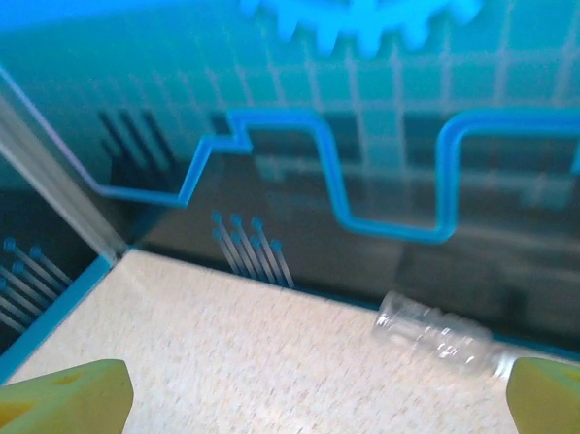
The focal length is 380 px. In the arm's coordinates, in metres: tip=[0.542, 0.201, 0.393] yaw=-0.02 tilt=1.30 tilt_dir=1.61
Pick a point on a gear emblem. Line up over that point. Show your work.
Gear emblem: at (363, 19)
Going straight down, the gripper lands: below the image
Offset right in the image ~ 0.041 m
Offset up in the image ~ 0.268 m
Image right, in the arm's axes = (cos(yaw), sin(yaw)) = (cos(-0.02), sin(-0.02)) = (1.000, -0.020)
Image up, in the arm's axes = (-sin(yaw), cos(yaw)) = (0.020, 1.000)
Move = offset right * image right + offset up * image up = 0.041 * (1.000, -0.020) + 0.268 * (0.020, 1.000) = (0.046, 0.267) m
Goal = tip + move = (0.542, 0.201) + (0.046, 0.267) = (0.588, 0.468) m
Distance to move = sqrt(0.046**2 + 0.267**2) = 0.271 m
Lined up before the move (within 0.02 m)? 0.271 >= 0.02, so no
